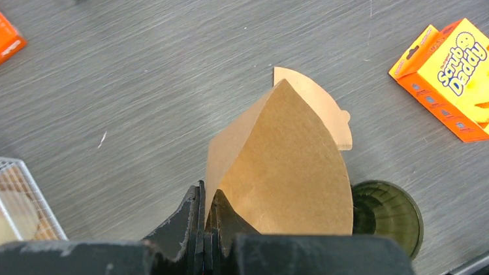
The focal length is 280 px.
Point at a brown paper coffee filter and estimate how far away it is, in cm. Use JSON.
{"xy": [335, 117], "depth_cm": 40.1}
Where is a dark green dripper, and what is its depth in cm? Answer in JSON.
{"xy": [388, 217], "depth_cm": 34.5}
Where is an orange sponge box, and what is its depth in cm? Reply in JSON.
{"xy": [439, 70], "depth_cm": 36.8}
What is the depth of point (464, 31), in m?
0.374
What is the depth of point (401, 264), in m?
0.032
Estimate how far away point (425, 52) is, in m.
0.395
